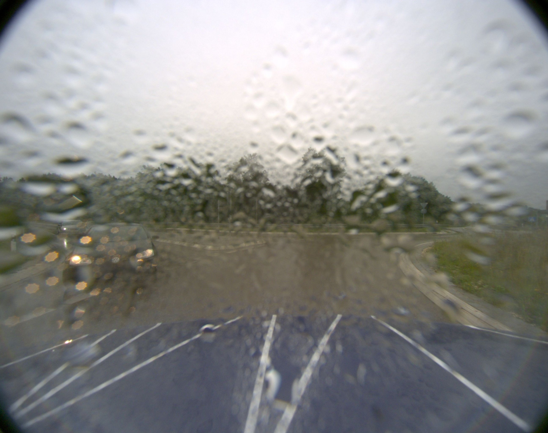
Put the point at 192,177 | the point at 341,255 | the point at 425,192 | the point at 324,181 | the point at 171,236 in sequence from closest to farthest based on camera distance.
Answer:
1. the point at 341,255
2. the point at 171,236
3. the point at 324,181
4. the point at 192,177
5. the point at 425,192

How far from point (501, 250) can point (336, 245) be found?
647 centimetres

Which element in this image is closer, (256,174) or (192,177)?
(256,174)

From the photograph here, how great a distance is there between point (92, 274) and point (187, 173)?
32.5 metres

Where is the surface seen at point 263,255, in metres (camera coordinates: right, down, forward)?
(-0.53, 1.64, 8.65)

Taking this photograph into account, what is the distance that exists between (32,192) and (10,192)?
15.3 m

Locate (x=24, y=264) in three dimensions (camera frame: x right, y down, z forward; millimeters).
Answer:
(-8757, 1592, 6731)

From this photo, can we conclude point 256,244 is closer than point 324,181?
Yes

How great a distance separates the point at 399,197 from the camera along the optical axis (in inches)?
1482

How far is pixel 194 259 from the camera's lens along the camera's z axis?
7.76m

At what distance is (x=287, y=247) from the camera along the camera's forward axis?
36.1 ft

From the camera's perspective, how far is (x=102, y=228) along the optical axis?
14897mm

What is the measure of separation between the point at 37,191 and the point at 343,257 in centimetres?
10887

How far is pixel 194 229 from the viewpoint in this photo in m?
24.1

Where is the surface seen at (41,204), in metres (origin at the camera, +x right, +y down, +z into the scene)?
(-79.57, -4.67, 65.42)

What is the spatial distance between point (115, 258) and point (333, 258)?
281 inches

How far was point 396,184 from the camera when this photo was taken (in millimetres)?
37811

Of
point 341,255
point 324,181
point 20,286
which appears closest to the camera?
point 20,286

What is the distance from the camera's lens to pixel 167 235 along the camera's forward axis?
1617 cm

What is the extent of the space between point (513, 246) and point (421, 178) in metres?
51.5

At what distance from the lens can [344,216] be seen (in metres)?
25.2

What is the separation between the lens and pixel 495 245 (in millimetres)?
7261

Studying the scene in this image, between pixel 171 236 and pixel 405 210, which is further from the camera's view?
pixel 405 210
